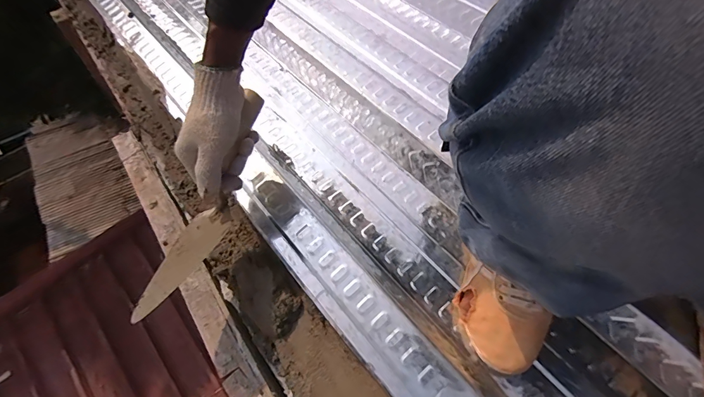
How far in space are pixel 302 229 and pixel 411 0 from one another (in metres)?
0.628

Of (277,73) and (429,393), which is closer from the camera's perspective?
(429,393)

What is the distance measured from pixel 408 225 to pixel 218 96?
31.6cm

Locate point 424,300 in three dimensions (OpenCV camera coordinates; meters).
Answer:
(0.098, 0.137, 0.505)

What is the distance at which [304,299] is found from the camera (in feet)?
1.638

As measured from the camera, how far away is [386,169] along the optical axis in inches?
24.62

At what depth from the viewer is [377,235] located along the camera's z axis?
558 mm

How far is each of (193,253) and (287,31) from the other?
51.0 centimetres

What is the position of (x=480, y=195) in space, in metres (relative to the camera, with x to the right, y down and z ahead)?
(0.060, -0.001, 0.176)

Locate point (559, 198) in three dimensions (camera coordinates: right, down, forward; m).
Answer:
(0.064, 0.000, 0.114)

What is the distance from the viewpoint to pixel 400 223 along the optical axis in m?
0.564

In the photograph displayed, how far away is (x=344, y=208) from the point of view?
586mm

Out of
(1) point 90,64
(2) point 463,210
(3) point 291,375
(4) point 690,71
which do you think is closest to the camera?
(4) point 690,71

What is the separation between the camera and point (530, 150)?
119 millimetres

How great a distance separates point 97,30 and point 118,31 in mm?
125

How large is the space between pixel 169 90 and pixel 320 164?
31.7 centimetres

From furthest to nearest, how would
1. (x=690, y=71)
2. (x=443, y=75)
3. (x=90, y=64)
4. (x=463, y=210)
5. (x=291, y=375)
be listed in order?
(x=90, y=64) > (x=443, y=75) > (x=291, y=375) > (x=463, y=210) > (x=690, y=71)

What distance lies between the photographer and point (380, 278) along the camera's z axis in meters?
0.520

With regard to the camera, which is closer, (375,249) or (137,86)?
(375,249)

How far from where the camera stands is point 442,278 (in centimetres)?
52.2

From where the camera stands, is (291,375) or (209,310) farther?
(209,310)

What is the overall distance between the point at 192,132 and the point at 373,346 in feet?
1.078

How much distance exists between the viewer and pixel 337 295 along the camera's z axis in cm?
47.1
